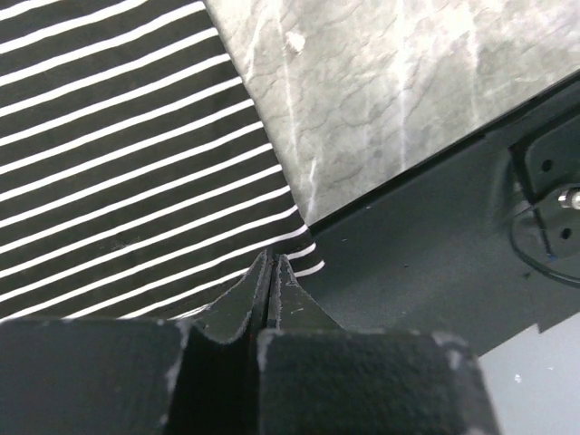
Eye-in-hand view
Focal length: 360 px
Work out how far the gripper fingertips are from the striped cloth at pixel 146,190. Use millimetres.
63 mm
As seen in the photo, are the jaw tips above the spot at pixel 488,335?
yes
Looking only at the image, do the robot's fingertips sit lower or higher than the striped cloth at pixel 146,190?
lower
